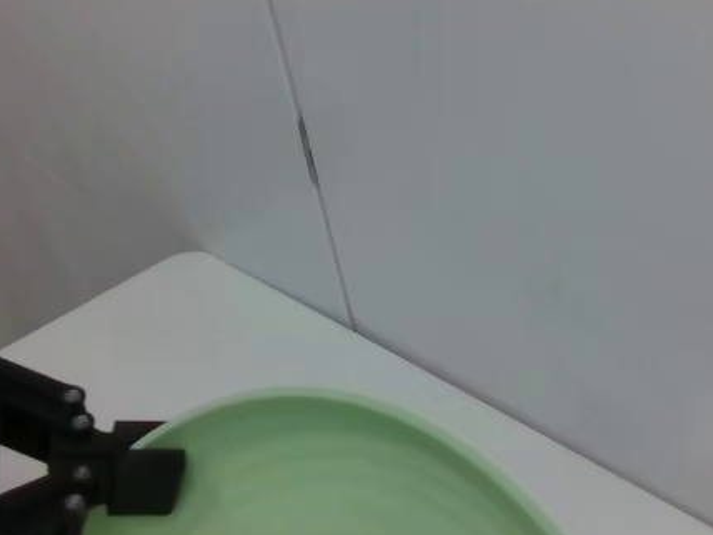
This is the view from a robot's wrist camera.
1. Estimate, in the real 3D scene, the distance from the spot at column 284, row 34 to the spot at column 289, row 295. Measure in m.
0.236
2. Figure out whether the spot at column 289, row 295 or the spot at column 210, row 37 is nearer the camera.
spot at column 210, row 37
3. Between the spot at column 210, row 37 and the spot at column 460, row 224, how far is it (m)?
0.227
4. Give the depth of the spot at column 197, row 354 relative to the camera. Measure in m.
0.718
